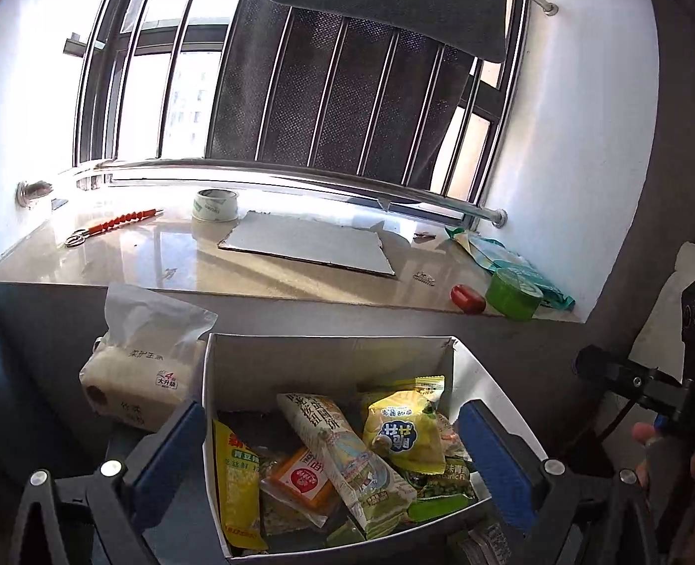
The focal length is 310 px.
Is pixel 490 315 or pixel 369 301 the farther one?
pixel 490 315

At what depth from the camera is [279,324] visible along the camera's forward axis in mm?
358

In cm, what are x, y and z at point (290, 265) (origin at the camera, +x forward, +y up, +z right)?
(43.2, 2.5, -8.1)

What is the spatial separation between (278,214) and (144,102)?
0.462 m

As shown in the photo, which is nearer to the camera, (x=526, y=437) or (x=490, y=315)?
(x=526, y=437)

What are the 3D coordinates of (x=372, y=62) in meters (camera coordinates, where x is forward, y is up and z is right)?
(0.597, 0.532, 0.066)

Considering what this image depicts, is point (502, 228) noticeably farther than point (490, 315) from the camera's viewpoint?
Yes

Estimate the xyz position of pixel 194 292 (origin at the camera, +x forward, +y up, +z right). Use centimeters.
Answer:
(32.2, -0.9, -17.5)

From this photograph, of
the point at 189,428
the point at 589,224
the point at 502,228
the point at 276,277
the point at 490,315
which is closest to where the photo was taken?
the point at 189,428

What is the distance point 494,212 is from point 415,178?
0.957ft

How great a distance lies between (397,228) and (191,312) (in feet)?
1.820

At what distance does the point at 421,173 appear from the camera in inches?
30.96

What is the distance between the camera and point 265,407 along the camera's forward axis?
327 millimetres

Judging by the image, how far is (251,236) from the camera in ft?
1.602

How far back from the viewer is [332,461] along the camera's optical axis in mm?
229

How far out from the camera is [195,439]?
86 mm

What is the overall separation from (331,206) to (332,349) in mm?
536

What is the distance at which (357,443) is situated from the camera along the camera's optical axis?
9.60 inches

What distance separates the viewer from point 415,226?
2.674 feet

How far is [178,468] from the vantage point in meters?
0.071

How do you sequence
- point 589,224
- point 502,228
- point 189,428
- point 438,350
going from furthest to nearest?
point 502,228 → point 589,224 → point 438,350 → point 189,428

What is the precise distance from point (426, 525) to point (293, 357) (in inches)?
8.06

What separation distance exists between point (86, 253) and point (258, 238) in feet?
0.946
